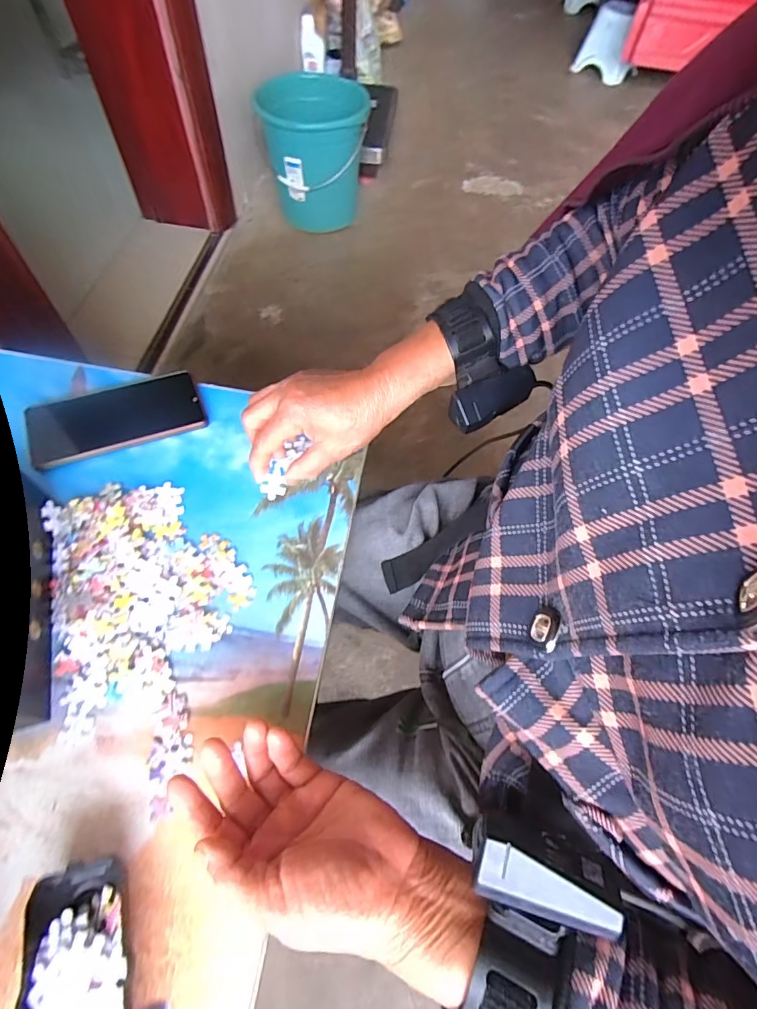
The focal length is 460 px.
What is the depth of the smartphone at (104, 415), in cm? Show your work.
Edges: (27, 441), (199, 395)
Actual span parallel to the image plane ~ 17.7 cm
Span in the image = sqrt((199 - 27)**2 + (441 - 395)**2) = 178 px
Depth = focal length * actual span / span in the image = 460 * 17.7 / 178 = 45.7 cm
